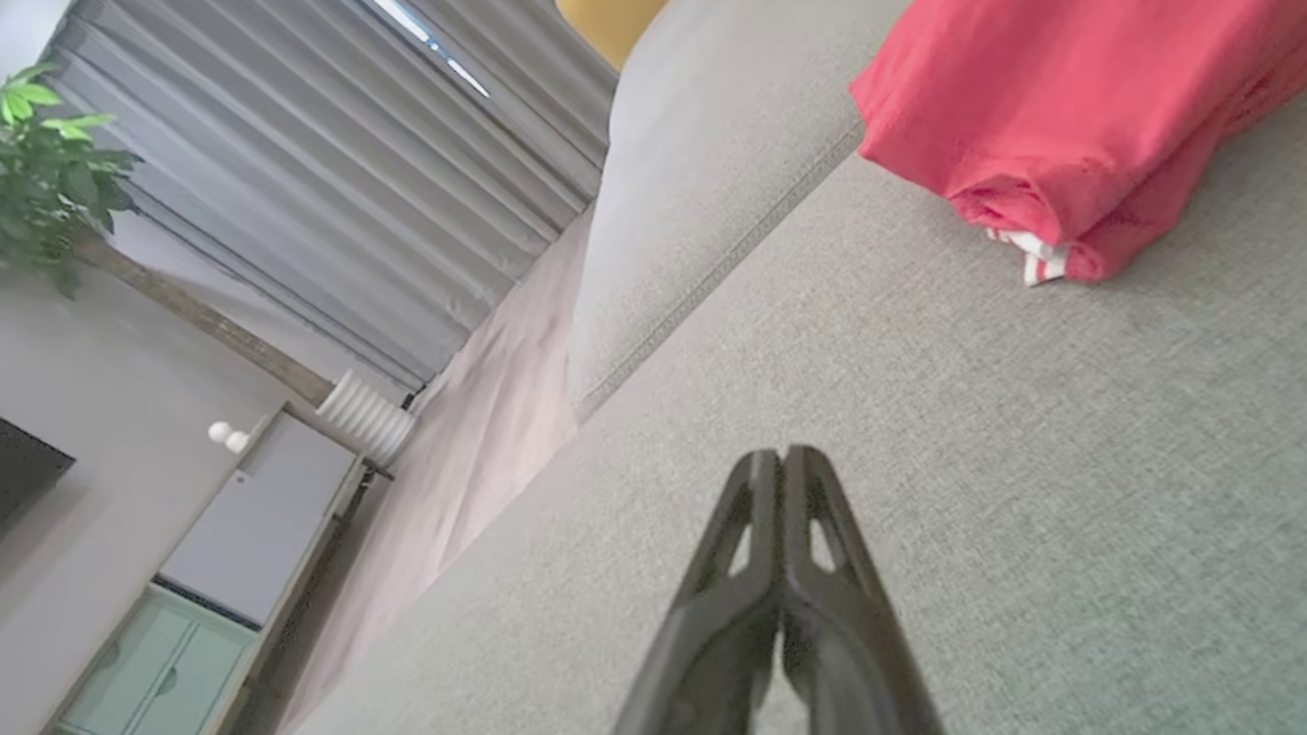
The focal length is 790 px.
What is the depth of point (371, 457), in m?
3.125
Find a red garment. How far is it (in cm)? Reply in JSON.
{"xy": [1189, 10], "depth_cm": 19.6}
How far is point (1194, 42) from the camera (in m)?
0.186
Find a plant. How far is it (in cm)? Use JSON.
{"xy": [3, 170], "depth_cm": 246.3}
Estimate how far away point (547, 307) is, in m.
2.870
